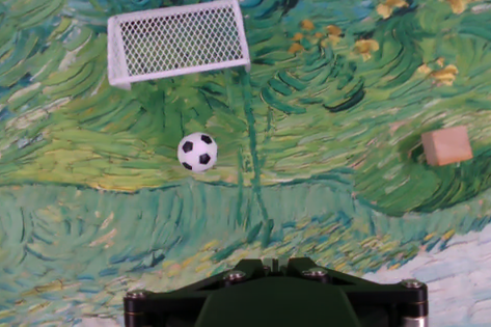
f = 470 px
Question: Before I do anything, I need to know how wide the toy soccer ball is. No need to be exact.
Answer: 3 cm

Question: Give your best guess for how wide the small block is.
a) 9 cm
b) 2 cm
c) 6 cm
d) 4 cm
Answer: d)

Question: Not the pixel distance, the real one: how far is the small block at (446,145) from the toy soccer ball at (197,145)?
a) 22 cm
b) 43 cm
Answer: a)

